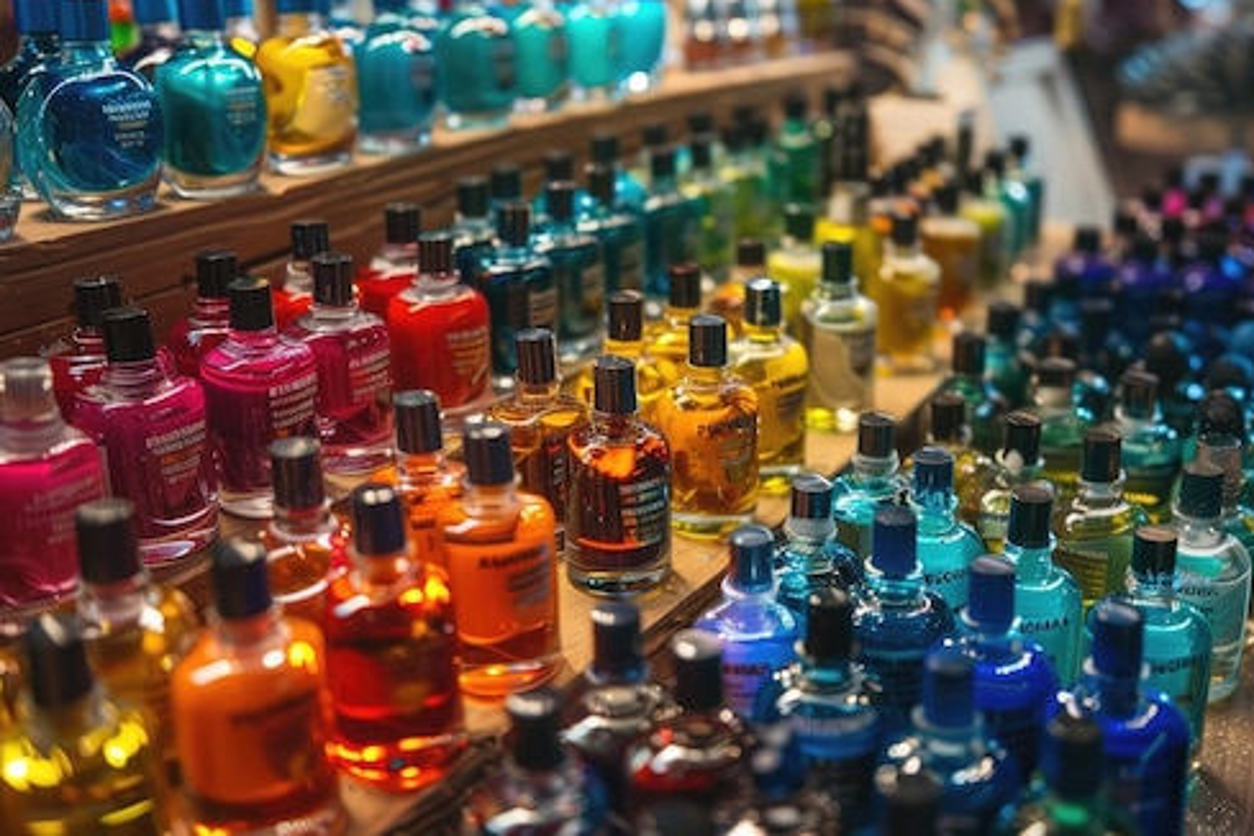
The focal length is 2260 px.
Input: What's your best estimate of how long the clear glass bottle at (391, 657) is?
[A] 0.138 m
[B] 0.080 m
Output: B
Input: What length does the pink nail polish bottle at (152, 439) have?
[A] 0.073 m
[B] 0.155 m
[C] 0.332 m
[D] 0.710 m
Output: A
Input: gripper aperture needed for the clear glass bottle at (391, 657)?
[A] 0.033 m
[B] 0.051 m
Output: A
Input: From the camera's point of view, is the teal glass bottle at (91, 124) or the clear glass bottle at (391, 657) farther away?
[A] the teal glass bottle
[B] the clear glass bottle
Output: A
